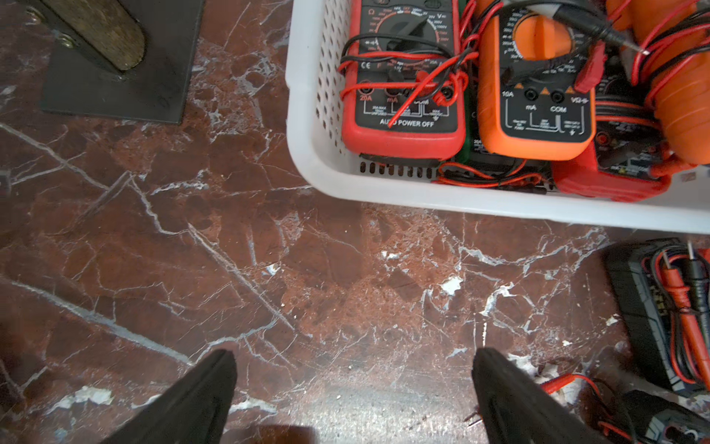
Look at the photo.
Operator: How far is the fingertip position from the orange multimeter located at (x=536, y=117)?
Robot: 19.5 cm
Operator: Estimate how much forward motion is left before the fingertips draw even with the white perforated basket located at (x=336, y=171).
Robot: 7.7 cm
Operator: The gripper should point straight at the white perforated basket located at (x=336, y=171). How far must it move in each in-plane direction?
Robot: 1.0 cm to the left; 4.7 cm up
